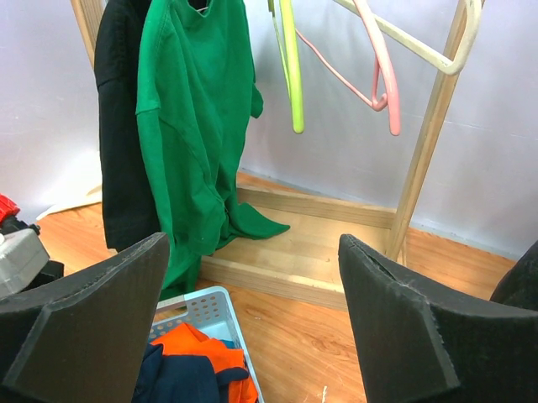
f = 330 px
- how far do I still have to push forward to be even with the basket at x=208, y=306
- Estimated 0.124 metres.
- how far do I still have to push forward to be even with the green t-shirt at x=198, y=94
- Estimated 0.267 metres.
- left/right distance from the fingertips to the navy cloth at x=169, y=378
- Roughly 0.094 metres left.
